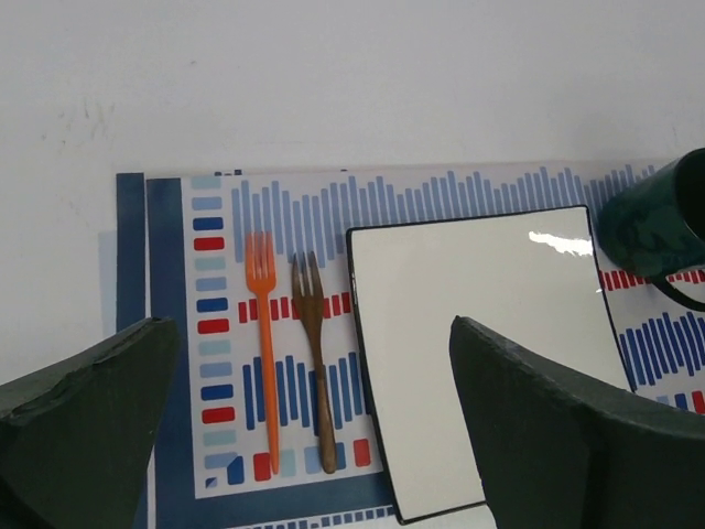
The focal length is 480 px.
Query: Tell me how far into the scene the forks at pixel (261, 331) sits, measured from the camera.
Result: 35.9 centimeters
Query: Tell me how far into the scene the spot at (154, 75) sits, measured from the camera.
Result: 40.4 centimeters
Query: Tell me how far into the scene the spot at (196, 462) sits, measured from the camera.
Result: 32.8 centimeters
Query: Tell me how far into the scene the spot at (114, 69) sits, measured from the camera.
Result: 39.9 centimeters
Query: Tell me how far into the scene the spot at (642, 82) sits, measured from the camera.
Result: 51.0 centimeters
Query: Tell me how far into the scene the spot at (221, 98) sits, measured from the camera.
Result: 41.0 centimeters
